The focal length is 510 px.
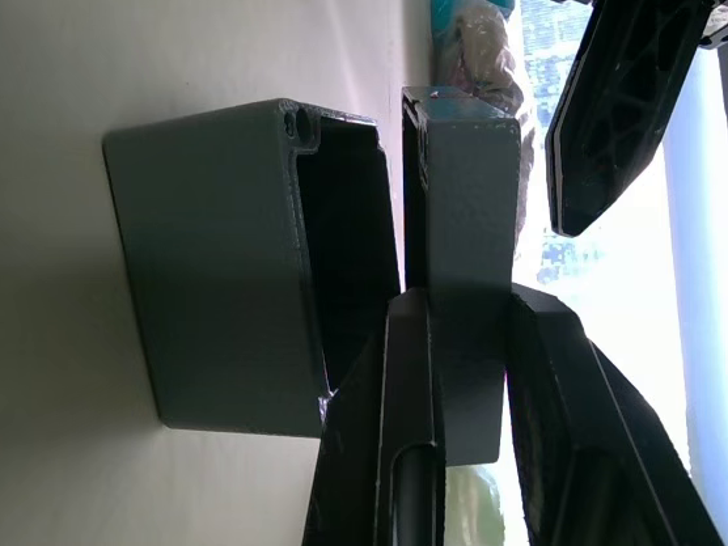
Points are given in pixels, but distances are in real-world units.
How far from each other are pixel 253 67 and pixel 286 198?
0.097m

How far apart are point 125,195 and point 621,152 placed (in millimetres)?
124

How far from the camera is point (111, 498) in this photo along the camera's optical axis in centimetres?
10.5

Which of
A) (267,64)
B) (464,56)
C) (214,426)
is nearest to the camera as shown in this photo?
(214,426)

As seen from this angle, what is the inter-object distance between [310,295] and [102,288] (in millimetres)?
42

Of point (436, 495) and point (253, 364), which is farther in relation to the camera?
point (253, 364)

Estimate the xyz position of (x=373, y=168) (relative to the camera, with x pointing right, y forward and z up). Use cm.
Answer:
(0.3, 14.7, 3.0)

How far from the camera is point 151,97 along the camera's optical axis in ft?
0.393

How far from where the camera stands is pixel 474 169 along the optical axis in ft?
0.278

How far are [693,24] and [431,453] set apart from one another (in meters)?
0.137

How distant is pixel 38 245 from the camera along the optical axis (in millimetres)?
90

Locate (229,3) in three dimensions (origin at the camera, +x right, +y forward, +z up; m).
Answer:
(-0.042, 0.159, 0.084)

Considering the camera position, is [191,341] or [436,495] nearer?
[436,495]

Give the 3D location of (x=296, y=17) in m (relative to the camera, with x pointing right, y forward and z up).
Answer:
(-0.028, 0.214, 0.107)

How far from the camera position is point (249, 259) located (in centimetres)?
10.4

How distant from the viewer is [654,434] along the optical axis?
63 millimetres

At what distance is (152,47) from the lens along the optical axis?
121 millimetres

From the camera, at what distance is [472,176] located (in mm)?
85

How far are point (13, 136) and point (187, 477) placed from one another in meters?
0.084

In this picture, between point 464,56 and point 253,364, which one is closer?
point 253,364

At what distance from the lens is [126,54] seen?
0.112 meters

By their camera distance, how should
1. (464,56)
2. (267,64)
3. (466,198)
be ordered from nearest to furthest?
(466,198)
(267,64)
(464,56)

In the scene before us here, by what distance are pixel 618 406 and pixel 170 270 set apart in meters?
0.088
